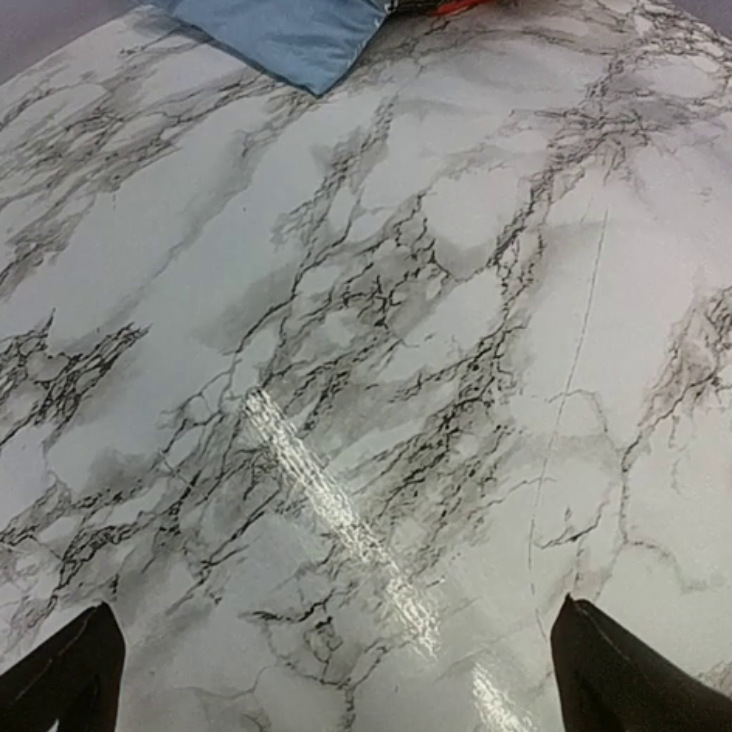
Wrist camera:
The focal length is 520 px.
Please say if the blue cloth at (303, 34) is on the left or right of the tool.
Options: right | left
left
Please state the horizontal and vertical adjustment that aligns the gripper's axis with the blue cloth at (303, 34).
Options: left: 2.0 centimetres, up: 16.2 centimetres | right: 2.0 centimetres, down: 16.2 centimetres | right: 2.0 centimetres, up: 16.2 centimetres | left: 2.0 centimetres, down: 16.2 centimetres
left: 2.0 centimetres, up: 16.2 centimetres
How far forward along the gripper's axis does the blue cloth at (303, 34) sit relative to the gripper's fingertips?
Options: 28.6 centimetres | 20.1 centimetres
28.6 centimetres
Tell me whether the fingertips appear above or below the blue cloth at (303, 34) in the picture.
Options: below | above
below
